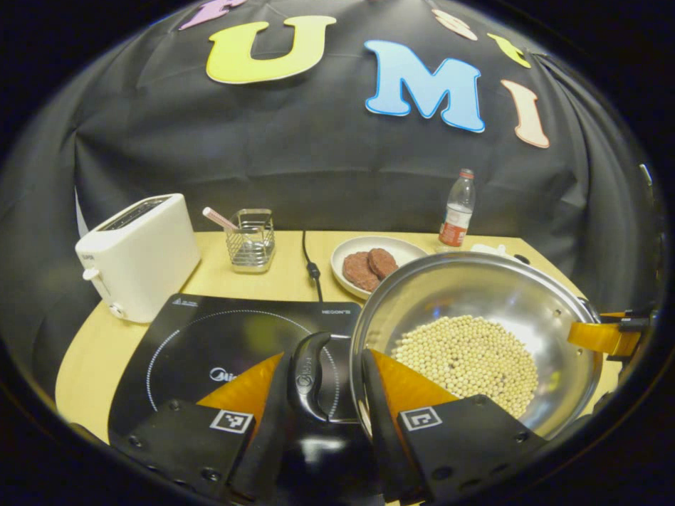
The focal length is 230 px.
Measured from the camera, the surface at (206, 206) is 52.6 cm away.
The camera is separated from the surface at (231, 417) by 5.9 cm.
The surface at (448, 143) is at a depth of 51.0 cm.
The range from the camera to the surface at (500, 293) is 22.7 cm.
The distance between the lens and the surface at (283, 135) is 46.6 cm.
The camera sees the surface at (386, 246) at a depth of 51.3 cm.
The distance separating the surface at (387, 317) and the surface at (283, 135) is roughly 50.0 cm.
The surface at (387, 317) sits 19.7 cm from the camera.
